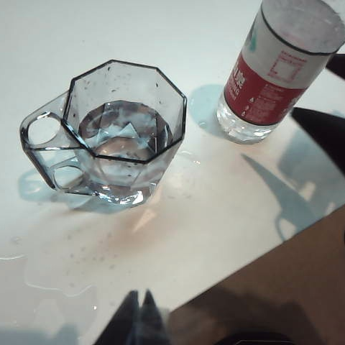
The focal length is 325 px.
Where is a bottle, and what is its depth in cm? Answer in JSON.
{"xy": [274, 72], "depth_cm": 24.6}
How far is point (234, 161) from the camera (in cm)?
32.5
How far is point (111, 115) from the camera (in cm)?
26.2
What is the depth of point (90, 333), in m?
0.243
